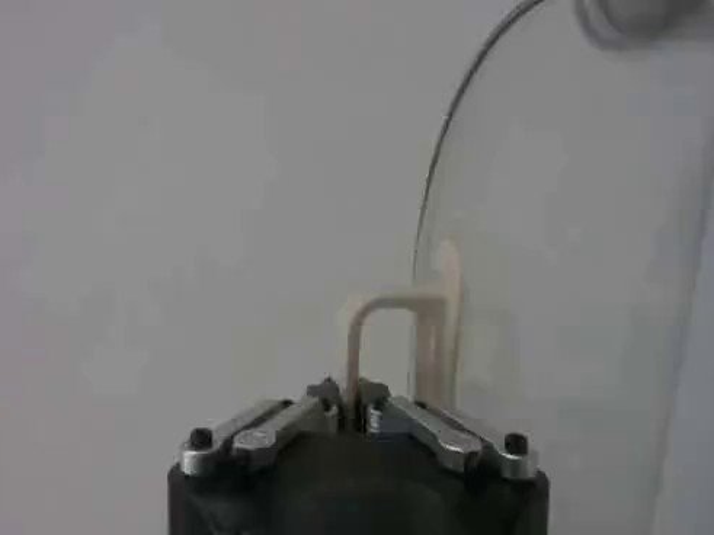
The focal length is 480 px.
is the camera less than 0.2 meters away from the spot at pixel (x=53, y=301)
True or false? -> false
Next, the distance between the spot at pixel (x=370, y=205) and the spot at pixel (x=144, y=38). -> From the spot at pixel (x=370, y=205) to the spot at pixel (x=144, y=38) it is 0.282 meters.
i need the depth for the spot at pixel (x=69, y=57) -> The spot at pixel (x=69, y=57) sits 0.467 meters from the camera.
